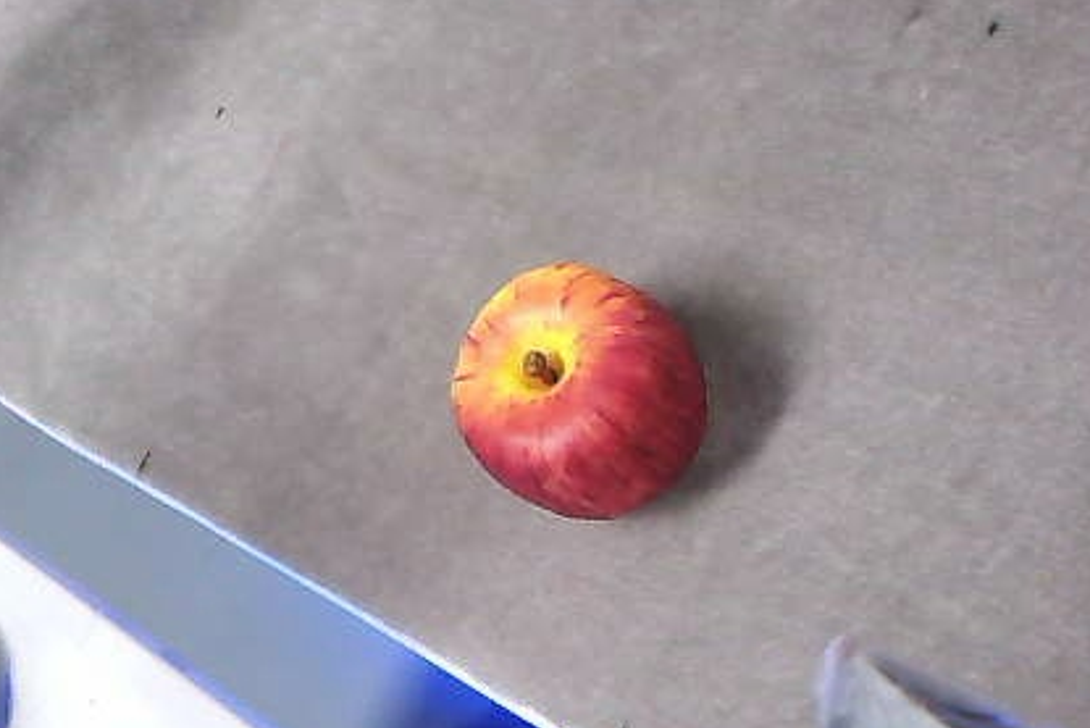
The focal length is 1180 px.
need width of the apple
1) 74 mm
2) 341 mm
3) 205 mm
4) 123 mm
1
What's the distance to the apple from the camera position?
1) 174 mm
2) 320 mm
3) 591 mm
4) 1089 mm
2
